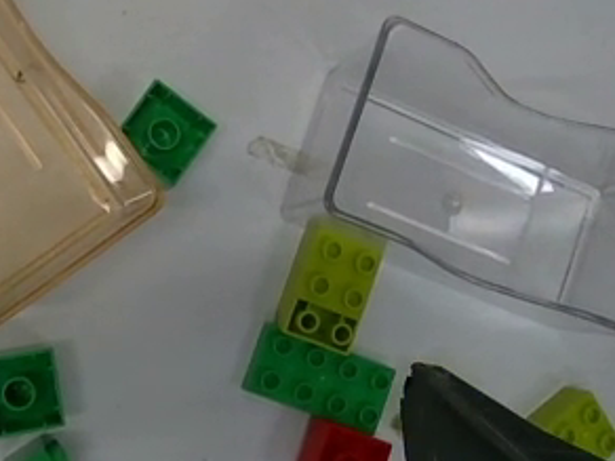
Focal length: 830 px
Of the surface at (x=177, y=201) and the surface at (x=26, y=430), nearest the camera position is the surface at (x=26, y=430).
From the camera, the surface at (x=592, y=325) is more distant than the surface at (x=207, y=43) by 58 mm.
Measured from the camera, the surface at (x=573, y=205) is 422 mm away.
The estimated depth of the surface at (x=78, y=165) from the camera is 340 mm.
